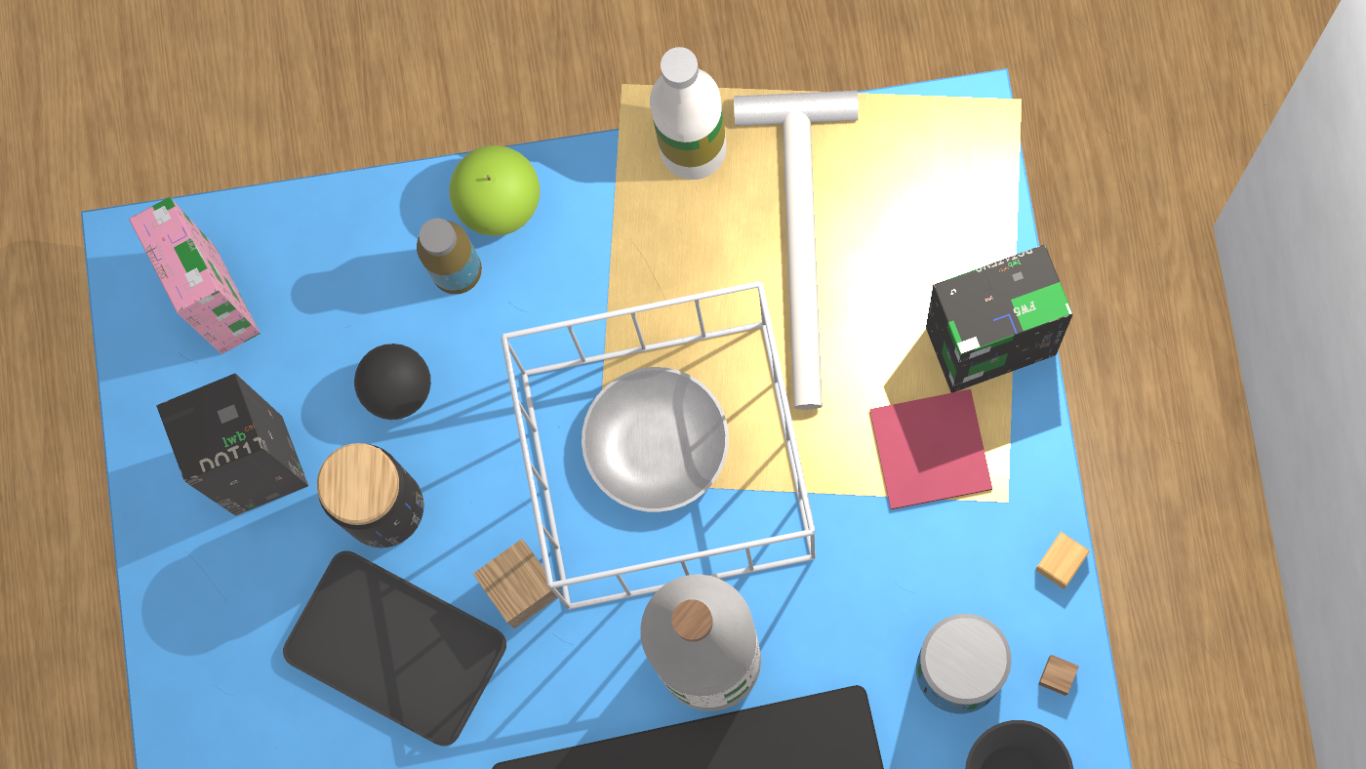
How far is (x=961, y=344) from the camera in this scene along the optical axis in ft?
6.901

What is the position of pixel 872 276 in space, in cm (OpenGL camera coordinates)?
(16.8, 9.5, -228.3)

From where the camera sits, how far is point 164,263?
7.051 feet

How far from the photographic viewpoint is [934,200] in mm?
2294

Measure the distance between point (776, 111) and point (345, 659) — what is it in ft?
2.008

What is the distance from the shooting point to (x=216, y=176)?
10.280ft

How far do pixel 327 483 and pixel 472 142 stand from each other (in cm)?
105.8

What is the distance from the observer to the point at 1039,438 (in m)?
2.247

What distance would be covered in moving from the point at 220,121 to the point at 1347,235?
55.48 inches

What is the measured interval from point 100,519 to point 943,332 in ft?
4.231

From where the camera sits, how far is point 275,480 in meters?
2.206

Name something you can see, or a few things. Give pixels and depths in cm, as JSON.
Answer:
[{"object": "box", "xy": [232, 445], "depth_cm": 209.2}, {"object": "block", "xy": [1058, 674], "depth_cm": 218.0}]

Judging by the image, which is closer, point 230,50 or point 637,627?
point 637,627

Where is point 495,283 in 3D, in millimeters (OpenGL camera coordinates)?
(-168, 90, -2302)

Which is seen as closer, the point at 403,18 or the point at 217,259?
the point at 217,259

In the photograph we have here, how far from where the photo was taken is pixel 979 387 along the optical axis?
7.409 feet

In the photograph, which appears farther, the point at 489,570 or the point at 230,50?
the point at 230,50

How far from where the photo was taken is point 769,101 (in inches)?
90.31
